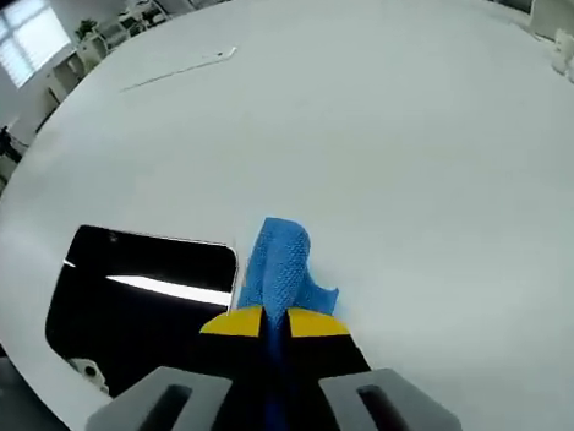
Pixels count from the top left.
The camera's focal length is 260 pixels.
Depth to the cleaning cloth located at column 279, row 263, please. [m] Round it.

About 0.11 m from the camera.

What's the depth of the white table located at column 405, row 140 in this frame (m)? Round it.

Approximately 0.23 m.

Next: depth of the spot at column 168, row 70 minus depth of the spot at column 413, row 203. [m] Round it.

0.24 m farther.

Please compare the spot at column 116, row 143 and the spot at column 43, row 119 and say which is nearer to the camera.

Should be the spot at column 116, row 143.

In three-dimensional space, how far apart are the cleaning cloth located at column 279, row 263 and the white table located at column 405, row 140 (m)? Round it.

About 0.19 m, straight-line.

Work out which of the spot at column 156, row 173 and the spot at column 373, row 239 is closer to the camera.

The spot at column 373, row 239 is nearer the lens.

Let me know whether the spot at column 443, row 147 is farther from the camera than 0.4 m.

no

